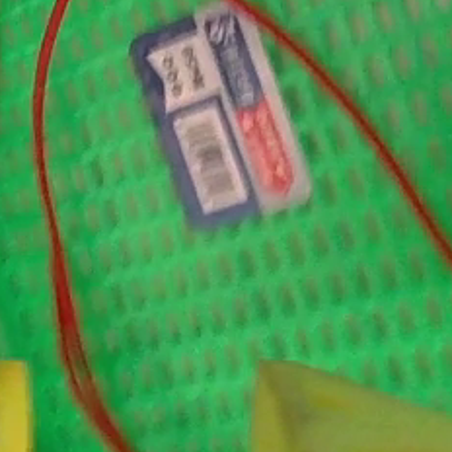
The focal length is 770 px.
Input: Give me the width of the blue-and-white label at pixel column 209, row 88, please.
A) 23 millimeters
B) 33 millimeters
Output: B) 33 millimeters
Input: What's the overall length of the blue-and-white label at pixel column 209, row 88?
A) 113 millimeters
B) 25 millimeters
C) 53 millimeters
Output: C) 53 millimeters
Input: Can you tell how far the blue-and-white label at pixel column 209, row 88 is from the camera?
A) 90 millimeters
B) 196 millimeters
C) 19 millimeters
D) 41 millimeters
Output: B) 196 millimeters
